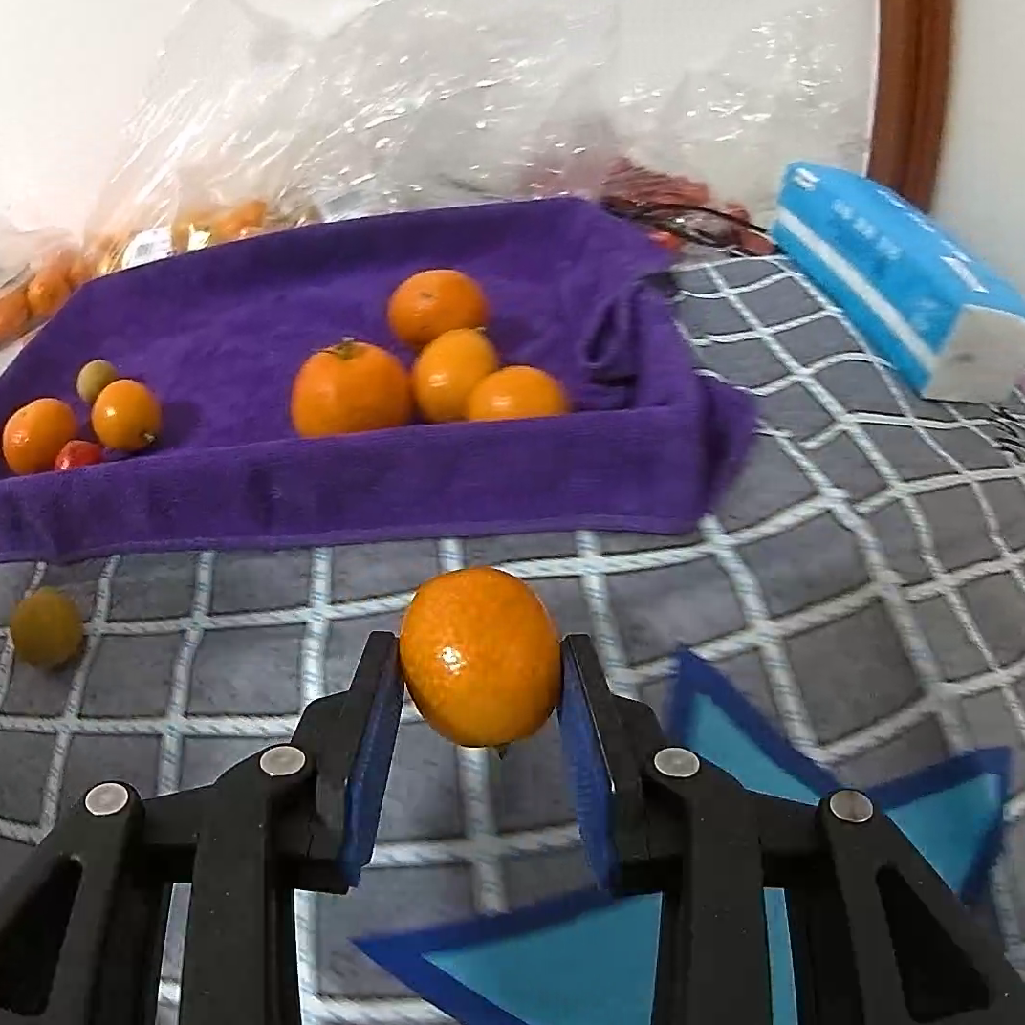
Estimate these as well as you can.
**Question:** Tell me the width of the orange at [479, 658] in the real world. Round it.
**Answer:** 3 centimeters.

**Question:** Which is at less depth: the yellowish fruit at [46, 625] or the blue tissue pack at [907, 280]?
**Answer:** The yellowish fruit.

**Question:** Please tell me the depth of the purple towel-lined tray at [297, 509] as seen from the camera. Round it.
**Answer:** 18 centimeters.

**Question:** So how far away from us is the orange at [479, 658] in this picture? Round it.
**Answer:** 10 centimeters.

